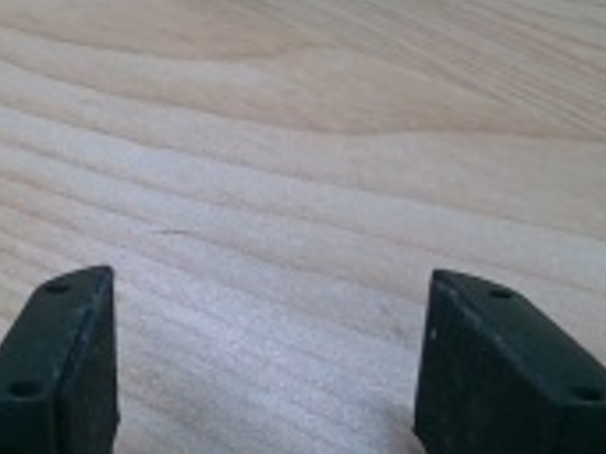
Operator: Out of the spot at pixel (104, 360) and the spot at pixel (590, 193), which is closer in?
Robot: The spot at pixel (104, 360)
Operator: Depth comparison between the spot at pixel (462, 101) and the spot at pixel (175, 264): which is farther?
Robot: The spot at pixel (462, 101)
Operator: How far off is the spot at pixel (122, 8) from whoever took this picture in cm?
Robot: Around 16.9 centimetres
Operator: Which of these two is further from the camera: the spot at pixel (334, 281), the spot at pixel (565, 101)?
Robot: The spot at pixel (565, 101)
Operator: I'm wondering how far the spot at pixel (175, 264) is from the spot at pixel (590, 193). In cm, please.
Robot: Around 7.3 centimetres
